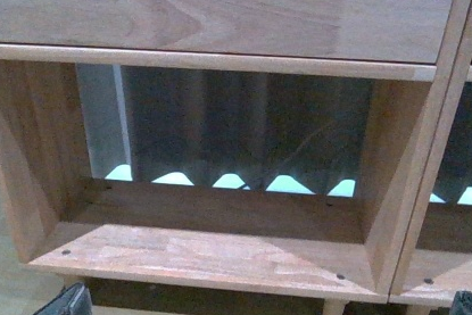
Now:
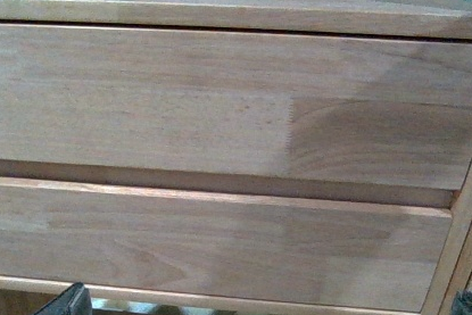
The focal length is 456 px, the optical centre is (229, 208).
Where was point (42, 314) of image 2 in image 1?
on the gripper
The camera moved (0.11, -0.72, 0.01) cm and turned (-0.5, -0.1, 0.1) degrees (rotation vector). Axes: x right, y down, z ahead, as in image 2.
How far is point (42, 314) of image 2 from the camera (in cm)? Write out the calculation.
Same point in image 1: it moves with the camera, so can't triangulate
Estimated depth ≈ 8.7 cm
